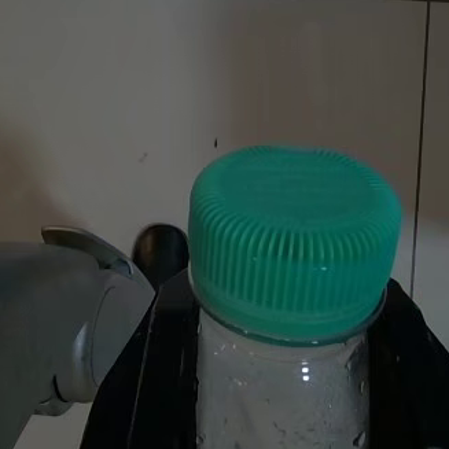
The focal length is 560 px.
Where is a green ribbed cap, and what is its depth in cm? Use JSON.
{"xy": [294, 227], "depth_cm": 6.6}
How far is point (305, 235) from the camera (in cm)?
6.6
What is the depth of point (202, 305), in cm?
7.6
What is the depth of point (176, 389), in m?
0.07
